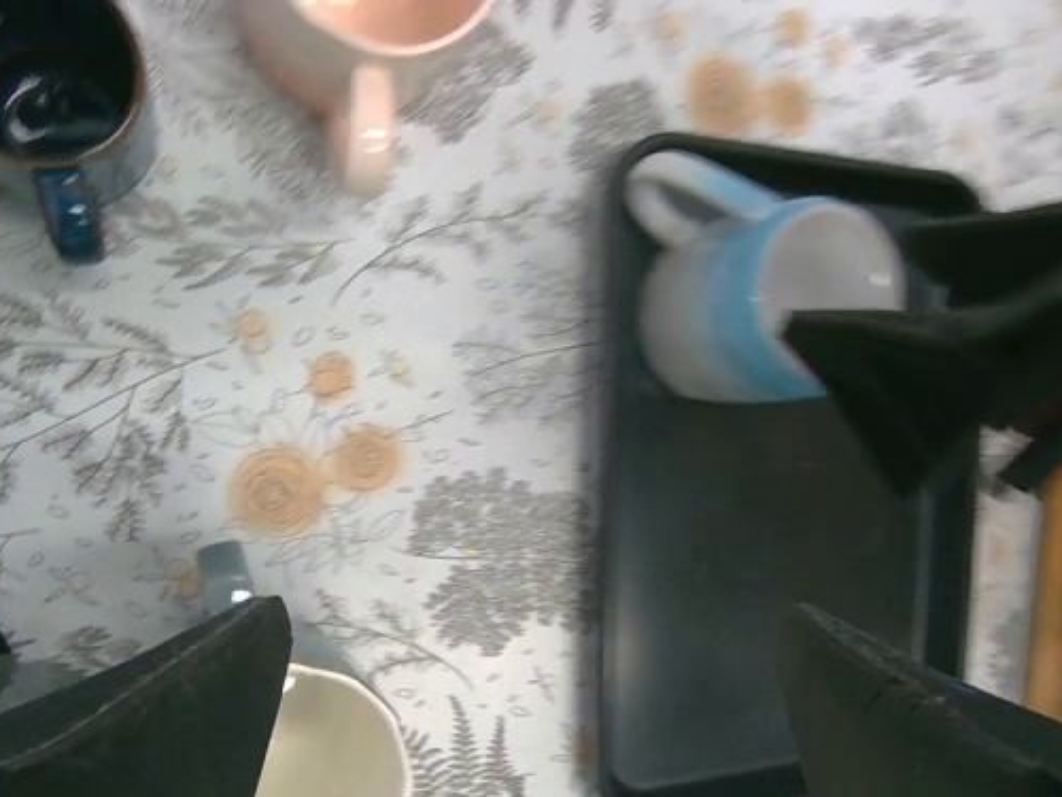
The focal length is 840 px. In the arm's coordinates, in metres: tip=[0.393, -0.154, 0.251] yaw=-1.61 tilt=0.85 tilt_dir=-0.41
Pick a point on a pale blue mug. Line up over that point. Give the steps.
Pale blue mug: pixel (755, 256)
Going straight down, the gripper lands at: (329, 505)
Offset right in the picture: about 0.156 m
Offset up in the picture: about 0.104 m
Picture right, in the arm's axes = (cos(yaw), sin(yaw)) = (cos(-1.61), sin(-1.61)) = (-0.039, -0.999)
Picture up, in the arm's axes = (-sin(yaw), cos(yaw)) = (0.999, -0.039)
Move = offset right * picture right + offset up * picture up = 0.156 * (-0.039, -0.999) + 0.104 * (0.999, -0.039) = (0.098, -0.160) m
Goal = tip + move = (0.393, -0.154) + (0.098, -0.160) = (0.491, -0.314) m
Length of the move = sqrt(0.098^2 + (-0.160)^2) = 0.188 m
Already lined up (within 0.02 m)? 0.188 >= 0.02, so no
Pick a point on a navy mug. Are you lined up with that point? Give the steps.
Navy mug: pixel (37, 83)
Going straight down, the gripper lands at: (329, 505)
Offset right in the picture: about -0.103 m
Offset up in the picture: about 0.153 m
Picture right, in the arm's axes = (cos(yaw), sin(yaw)) = (cos(-1.61), sin(-1.61)) = (-0.039, -0.999)
Picture up, in the arm's axes = (-sin(yaw), cos(yaw)) = (0.999, -0.039)
Move = offset right * picture right + offset up * picture up = -0.103 * (-0.039, -0.999) + 0.153 * (0.999, -0.039) = (0.157, 0.097) m
Goal = tip + move = (0.393, -0.154) + (0.157, 0.097) = (0.550, -0.057) m
Length of the move = sqrt(0.157^2 + 0.097^2) = 0.185 m
Lined up (within 0.02 m)? 0.185 >= 0.02, so no
